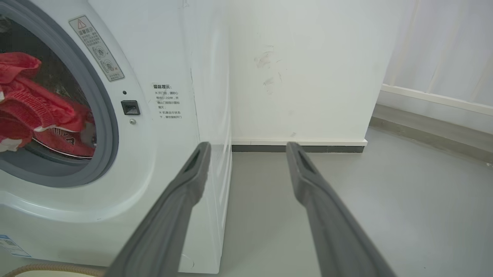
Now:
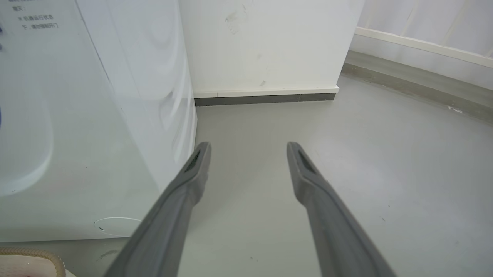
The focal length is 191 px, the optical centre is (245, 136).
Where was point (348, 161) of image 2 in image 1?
[379, 216]
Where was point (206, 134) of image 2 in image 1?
[239, 178]
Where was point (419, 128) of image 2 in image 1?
[454, 185]
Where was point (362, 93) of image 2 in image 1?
[391, 146]
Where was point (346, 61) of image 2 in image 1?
[374, 115]
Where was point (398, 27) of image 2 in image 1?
[424, 85]
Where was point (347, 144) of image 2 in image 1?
[378, 197]
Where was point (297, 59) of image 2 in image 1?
[325, 115]
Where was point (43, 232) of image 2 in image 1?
[103, 255]
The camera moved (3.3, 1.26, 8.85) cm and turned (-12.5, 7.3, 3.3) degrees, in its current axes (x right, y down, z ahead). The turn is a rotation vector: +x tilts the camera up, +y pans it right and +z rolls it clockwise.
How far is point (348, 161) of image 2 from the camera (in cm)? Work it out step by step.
Same point in image 1: (379, 216)
Lens distortion: small
Corrected for the turn = (379, 216) rotated by (12.5, -7.3, -3.3) degrees = (342, 160)
Disparity in x = 342 - 348 = -6 px, too small to triangulate
Estimated depth ≈ 67.0 cm
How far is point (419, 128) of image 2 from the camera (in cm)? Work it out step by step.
Same point in image 1: (454, 185)
Lens distortion: too large to triangulate
Estimated depth ≈ 81.6 cm
